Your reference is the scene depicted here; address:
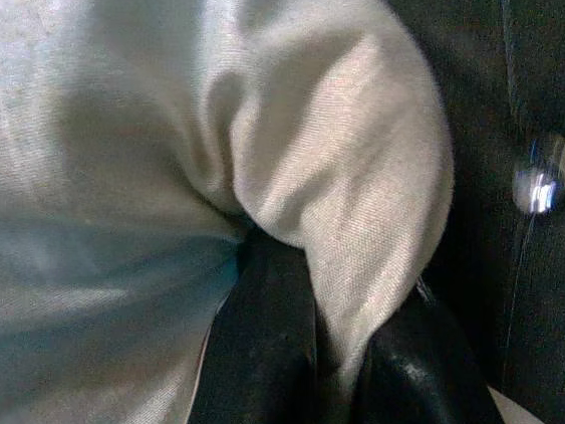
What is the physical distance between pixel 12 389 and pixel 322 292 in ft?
0.189

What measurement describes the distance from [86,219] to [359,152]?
0.141 ft

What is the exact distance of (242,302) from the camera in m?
0.065

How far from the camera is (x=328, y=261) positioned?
0.212 ft

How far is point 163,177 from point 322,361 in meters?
0.040

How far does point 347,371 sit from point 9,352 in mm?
57

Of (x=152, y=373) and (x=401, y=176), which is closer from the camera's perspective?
(x=401, y=176)

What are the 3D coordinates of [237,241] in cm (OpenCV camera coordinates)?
(-0.9, 0.6, 8.2)

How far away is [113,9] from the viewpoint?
0.197 feet

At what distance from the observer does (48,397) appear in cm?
7.6

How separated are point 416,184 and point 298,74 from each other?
2.5cm

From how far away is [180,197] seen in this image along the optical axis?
0.070 m

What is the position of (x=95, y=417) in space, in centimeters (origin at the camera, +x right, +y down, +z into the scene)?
(-3.5, 3.8, 7.8)

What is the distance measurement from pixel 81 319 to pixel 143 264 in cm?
1.4

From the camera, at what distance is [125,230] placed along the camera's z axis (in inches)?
2.65

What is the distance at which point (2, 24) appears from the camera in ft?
0.201

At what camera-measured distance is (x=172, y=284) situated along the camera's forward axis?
0.079 metres

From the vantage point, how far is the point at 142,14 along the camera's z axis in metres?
0.061

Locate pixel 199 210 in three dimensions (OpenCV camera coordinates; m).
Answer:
(-0.015, 0.000, 0.073)
